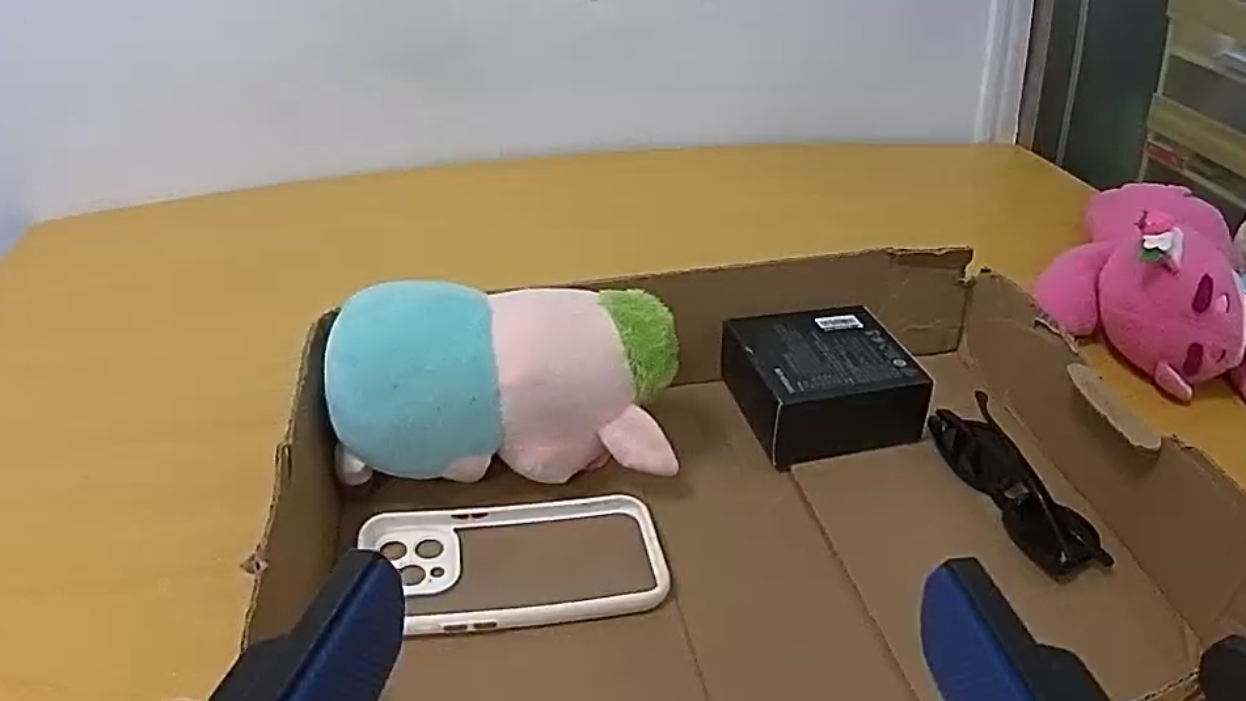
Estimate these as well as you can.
how wide is the plush toy at <440, 381>, more than 0.2 m?
Answer: no
Which is nearest the camera out of the black box and the plush toy at <440, 381>?
Answer: the plush toy
What is the length of the plush toy at <440, 381> at its widest or tallest, whichever is longer?
Answer: about 0.177 m
For the log: distance between the black box at <819, 381> and the plush toy at <440, 381>?
Answer: about 0.208 m
